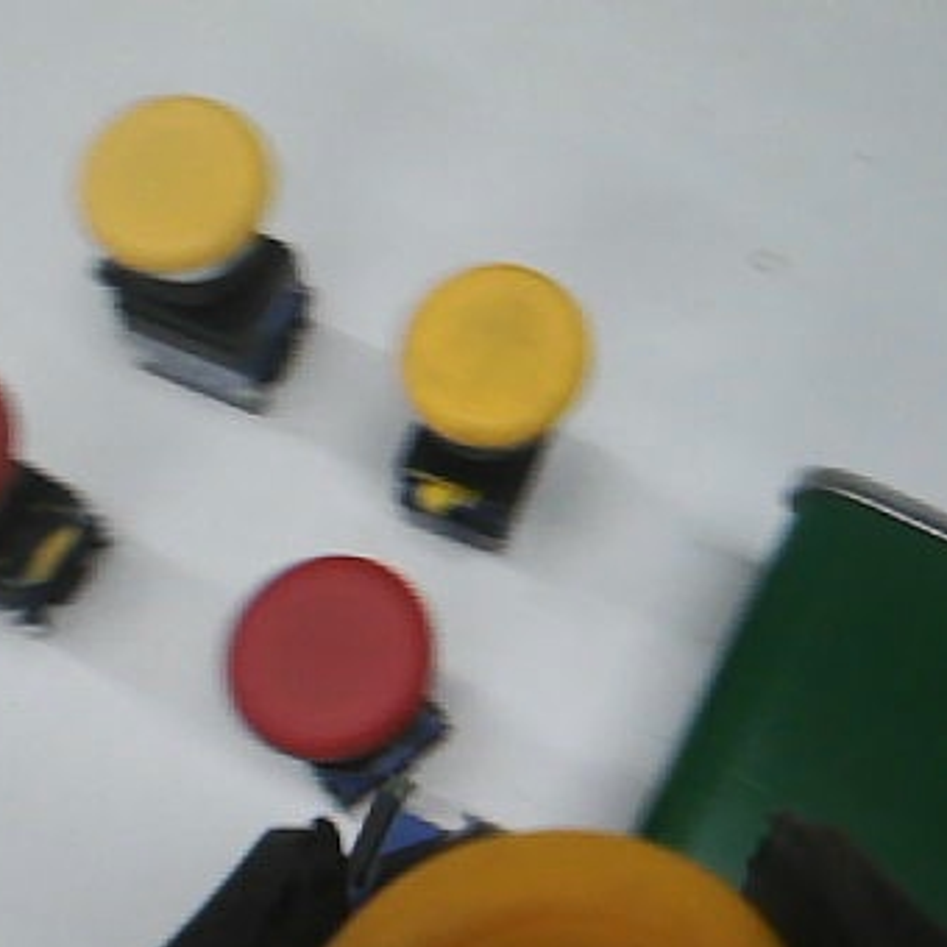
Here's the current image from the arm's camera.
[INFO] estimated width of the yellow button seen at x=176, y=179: 3.6 centimeters
